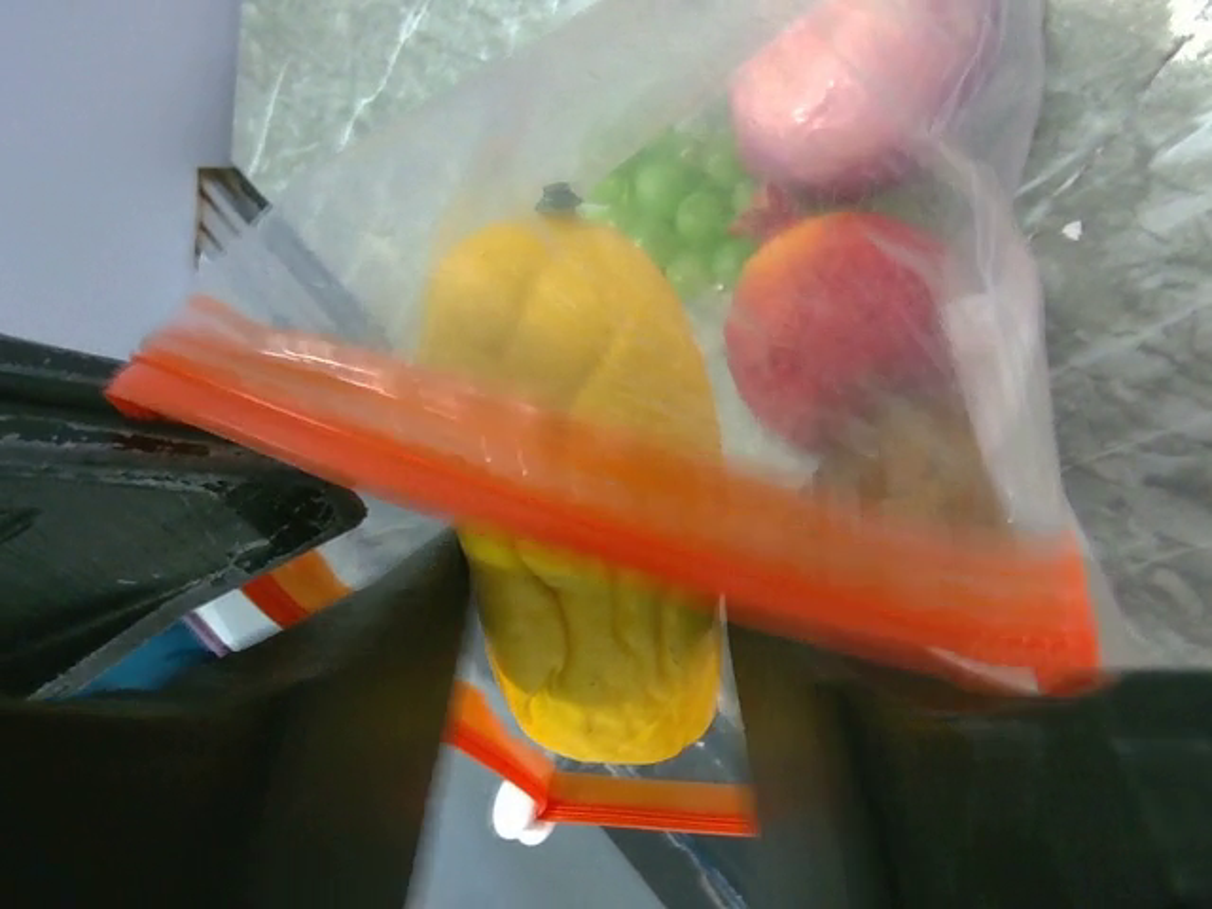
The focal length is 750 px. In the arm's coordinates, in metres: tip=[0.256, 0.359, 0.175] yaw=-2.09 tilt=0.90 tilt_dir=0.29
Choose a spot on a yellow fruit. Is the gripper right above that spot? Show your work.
Yellow fruit: pixel (550, 307)
Where the gripper would land: (913, 404)
Error right in the picture ≈ 0.016 m (as if seen from straight overhead; perspective puts the point's pixel left of the landing spot)
Error up in the picture ≈ 0.050 m
Picture right, in the arm's axes = (cos(yaw), sin(yaw)) = (cos(-2.09), sin(-2.09)) = (-0.496, -0.868)
Picture up, in the arm's axes = (-sin(yaw), cos(yaw)) = (0.868, -0.496)
Move = error right * picture right + error up * picture up = 0.016 * (-0.496, -0.868) + 0.050 * (0.868, -0.496) = (0.035, -0.039) m
New position = tip + move = (0.256, 0.359) + (0.035, -0.039) = (0.291, 0.320) m
Length of the move = sqrt(0.035^2 + (-0.039)^2) = 0.052 m
Lined up (within 0.02 m)? 0.052 >= 0.02, so no
